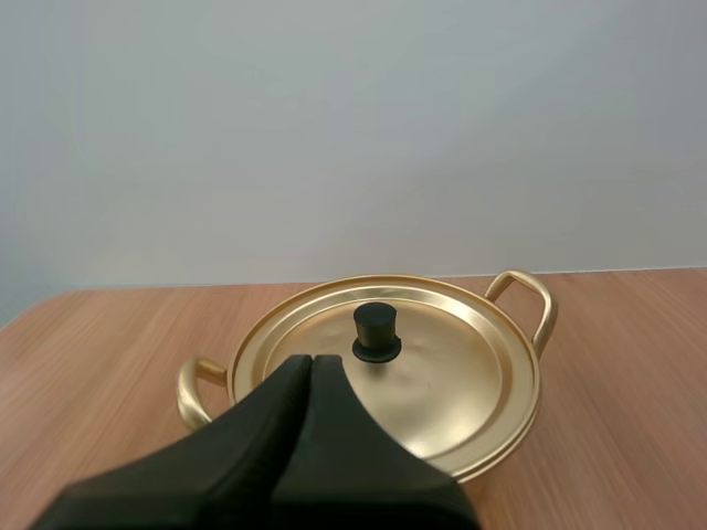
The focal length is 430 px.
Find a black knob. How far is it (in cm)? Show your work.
Pixel: (377, 345)
Endpoints: (376, 303), (376, 362)
Apparent size = 362 - 303 = 59 px
Physical size ≈ 3.2 cm
Distance = focal length × physical size / apparent size = 430 × 3.2 / 59 = 23.3 cm
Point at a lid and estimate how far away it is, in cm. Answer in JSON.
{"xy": [440, 364], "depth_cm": 22.7}
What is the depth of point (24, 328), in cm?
40.1
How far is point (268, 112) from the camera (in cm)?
36.5
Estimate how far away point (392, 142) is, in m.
0.377
